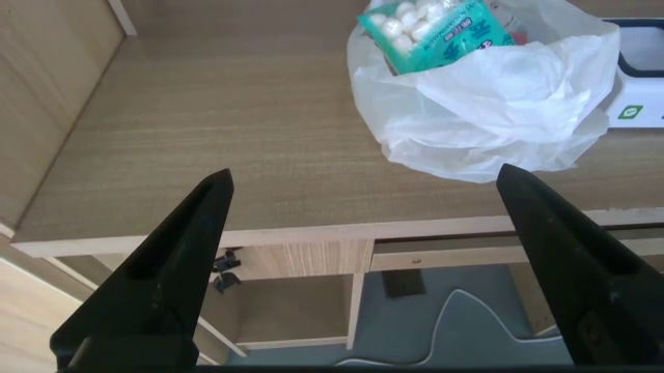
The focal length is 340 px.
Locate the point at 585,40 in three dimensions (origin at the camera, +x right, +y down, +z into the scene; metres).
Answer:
(0.164, -0.102, 0.219)

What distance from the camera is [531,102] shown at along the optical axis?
0.206 m

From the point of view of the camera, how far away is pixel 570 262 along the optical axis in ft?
0.281

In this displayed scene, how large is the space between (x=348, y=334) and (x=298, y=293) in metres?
0.147

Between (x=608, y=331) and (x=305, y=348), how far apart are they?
821 mm

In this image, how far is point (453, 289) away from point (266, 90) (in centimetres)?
74.5

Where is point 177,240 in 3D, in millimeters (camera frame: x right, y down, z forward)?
(-42, 12, 92)

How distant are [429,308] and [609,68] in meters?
0.738

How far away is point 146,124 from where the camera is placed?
34.3 centimetres

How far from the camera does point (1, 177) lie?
26.0 cm

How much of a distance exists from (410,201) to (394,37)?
197 mm

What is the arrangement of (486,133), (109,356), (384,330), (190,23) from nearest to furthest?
1. (109,356)
2. (486,133)
3. (190,23)
4. (384,330)

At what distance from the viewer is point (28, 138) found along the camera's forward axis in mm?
284

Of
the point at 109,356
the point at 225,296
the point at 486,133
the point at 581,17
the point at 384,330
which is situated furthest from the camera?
the point at 384,330

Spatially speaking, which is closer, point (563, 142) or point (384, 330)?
point (563, 142)

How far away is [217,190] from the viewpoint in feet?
0.368

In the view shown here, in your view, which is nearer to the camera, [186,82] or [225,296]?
[186,82]

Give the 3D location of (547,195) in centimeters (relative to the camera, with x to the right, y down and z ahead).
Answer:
(6.4, 0.0, 10.2)

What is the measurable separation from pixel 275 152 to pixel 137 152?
0.131m

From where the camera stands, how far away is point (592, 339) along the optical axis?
7.8cm

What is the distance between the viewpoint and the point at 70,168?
30.7 cm

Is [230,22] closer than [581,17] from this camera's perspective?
No

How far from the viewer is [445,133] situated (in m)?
0.240
